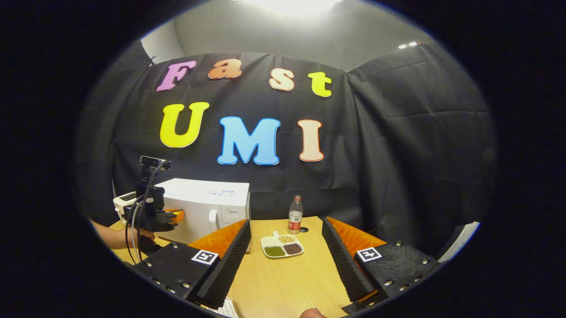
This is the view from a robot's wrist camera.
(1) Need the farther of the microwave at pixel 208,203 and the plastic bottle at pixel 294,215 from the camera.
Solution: The plastic bottle
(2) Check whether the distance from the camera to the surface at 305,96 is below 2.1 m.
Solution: Yes
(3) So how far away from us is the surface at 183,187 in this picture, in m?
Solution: 0.460 m
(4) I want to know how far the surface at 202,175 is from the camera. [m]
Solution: 0.694 m
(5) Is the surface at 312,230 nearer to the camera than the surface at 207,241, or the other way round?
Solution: The surface at 207,241
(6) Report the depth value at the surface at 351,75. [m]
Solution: 0.888 m
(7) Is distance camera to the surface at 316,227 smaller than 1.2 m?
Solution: Yes
